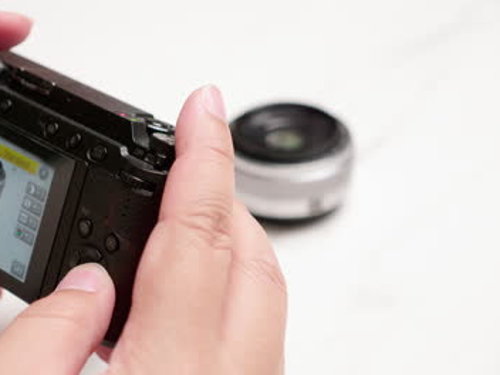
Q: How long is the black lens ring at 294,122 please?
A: 5.7 cm
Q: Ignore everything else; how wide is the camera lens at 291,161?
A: 6.0 cm
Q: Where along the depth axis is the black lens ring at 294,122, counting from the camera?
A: 60.0 cm
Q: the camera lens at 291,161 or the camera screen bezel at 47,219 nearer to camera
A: The camera screen bezel
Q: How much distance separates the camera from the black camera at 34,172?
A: 44.7 cm
